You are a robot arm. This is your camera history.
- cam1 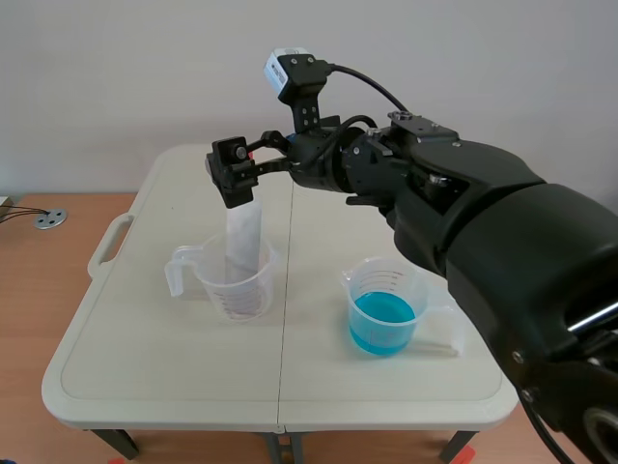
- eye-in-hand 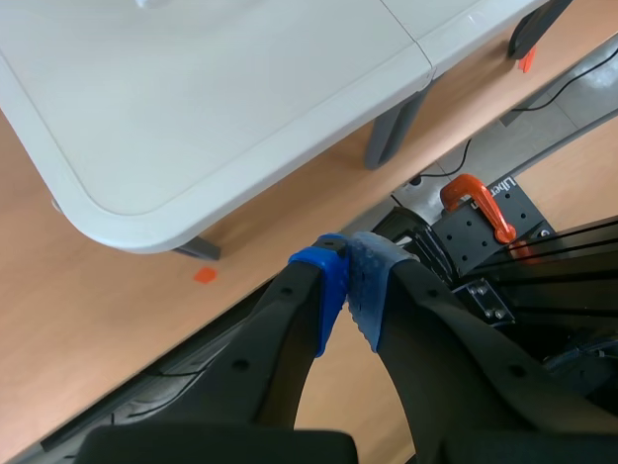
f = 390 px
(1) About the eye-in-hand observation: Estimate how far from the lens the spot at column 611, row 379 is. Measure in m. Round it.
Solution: 0.42 metres
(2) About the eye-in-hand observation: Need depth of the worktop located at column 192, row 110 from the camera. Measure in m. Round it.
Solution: 0.27 metres
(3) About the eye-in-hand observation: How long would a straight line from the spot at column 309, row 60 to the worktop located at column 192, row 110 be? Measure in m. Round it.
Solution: 0.09 metres
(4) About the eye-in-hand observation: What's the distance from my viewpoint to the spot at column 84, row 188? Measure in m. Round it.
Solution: 0.26 metres
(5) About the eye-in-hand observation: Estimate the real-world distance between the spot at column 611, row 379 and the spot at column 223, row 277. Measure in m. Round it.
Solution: 0.46 metres
